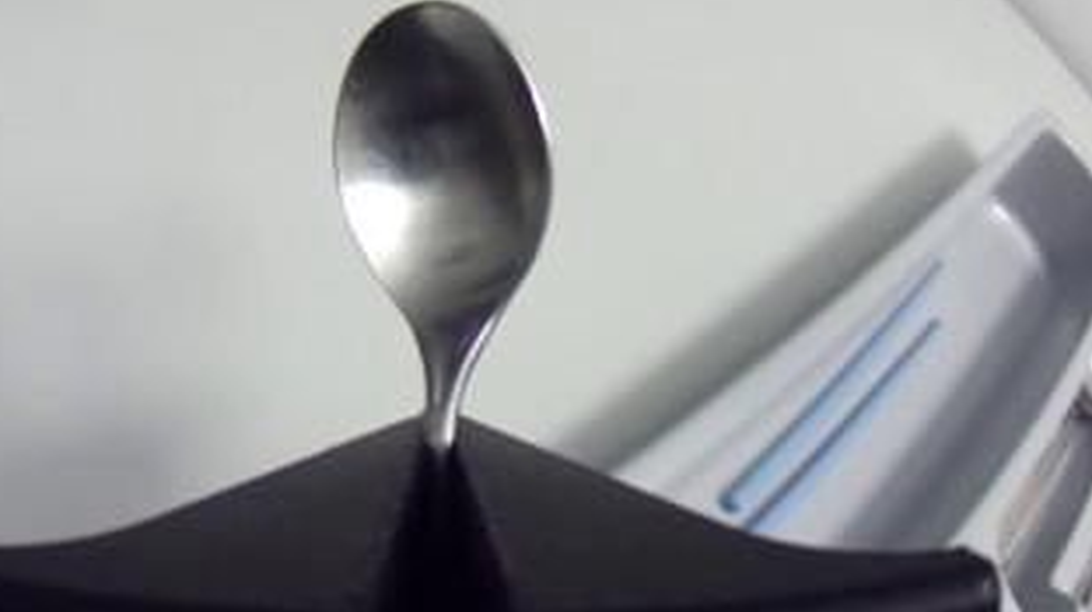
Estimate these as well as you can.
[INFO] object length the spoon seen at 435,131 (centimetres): 4
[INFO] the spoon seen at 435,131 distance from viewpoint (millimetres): 98
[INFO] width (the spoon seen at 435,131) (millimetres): 24
